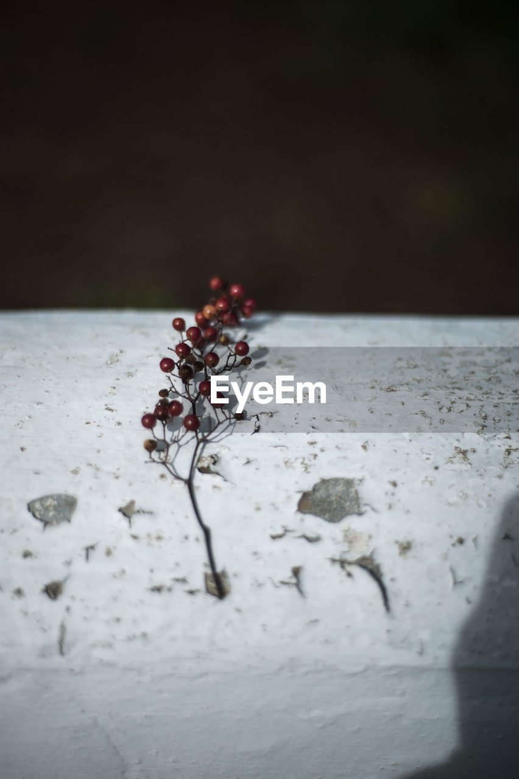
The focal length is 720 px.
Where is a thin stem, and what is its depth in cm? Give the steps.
Pixel: (203, 524)
Opposite edges: (197, 442), (220, 599)
Span in the image = sqrt((220 - 197)^2 + (599 - 442)^2) = 159 px
Actual span: about 5.6 cm
Depth = focal length * actual span / span in the image = 720 * 5.6 / 159 = 25.4 cm
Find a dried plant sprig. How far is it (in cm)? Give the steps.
Pixel: (197, 390)
Opposite edges: (215, 275), (218, 596)
Span in the image = sqrt((218 - 215)^2 + (596 - 275)^2) = 321 px
Actual span: about 13.4 cm
Depth = focal length * actual span / span in the image = 720 * 13.4 / 321 = 30.1 cm
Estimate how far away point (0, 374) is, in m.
0.30
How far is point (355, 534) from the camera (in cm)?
25.7
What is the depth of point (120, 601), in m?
0.25
